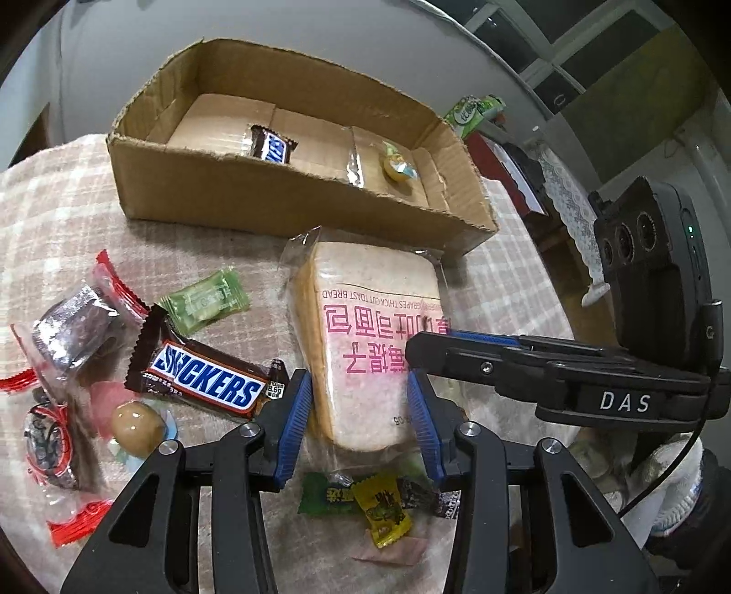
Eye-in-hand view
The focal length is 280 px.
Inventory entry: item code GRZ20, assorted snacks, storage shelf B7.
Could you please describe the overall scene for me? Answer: Several wrapped sweets and snacks are spread over a pale checked cloth, with an open container holding a few more behind them. Black gripper jaws with blue pads reach in from the bottom edge, and another black gripping device comes in from the right beside a packaged snack. A light wall and a dark window are visible in the background.
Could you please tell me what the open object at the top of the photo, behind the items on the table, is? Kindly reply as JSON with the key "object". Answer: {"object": "cardboard box"}
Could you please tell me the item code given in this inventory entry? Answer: The item code is GRZ20.
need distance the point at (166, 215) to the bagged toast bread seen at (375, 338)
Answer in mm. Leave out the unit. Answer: 135
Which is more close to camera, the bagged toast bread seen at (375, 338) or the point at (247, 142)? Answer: bagged toast bread seen at (375, 338)
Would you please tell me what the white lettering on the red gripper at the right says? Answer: The gripper is black; it says "DAS".
